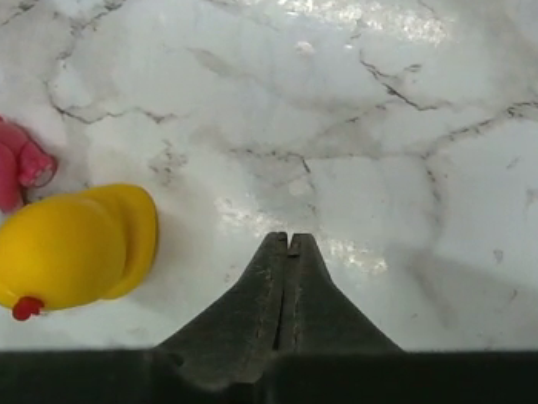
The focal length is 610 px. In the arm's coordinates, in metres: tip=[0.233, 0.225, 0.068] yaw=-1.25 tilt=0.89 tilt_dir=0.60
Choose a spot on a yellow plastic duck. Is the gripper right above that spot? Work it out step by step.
Yellow plastic duck: pixel (77, 249)
Spot straight below the gripper: (351, 223)
Error right in the image ≈ -0.075 m
Error up in the image ≈ -0.004 m
Image right, in the arm's axes = (cos(yaw), sin(yaw)) = (cos(-1.25), sin(-1.25)) = (0.315, -0.949)
Image up, in the arm's axes = (-sin(yaw), cos(yaw)) = (0.949, 0.315)
Move = error right × image right + error up × image up = -0.075 × (0.315, -0.949) + (-0.004) × (0.949, 0.315) = (-0.027, 0.070) m
New position = tip + move = (0.233, 0.225) + (-0.027, 0.070) = (0.206, 0.295) m
Length of the move = √((-0.027)² + 0.070²) = 0.075 m
Lined up (within 0.02 m)? 0.075 ≥ 0.02, so no
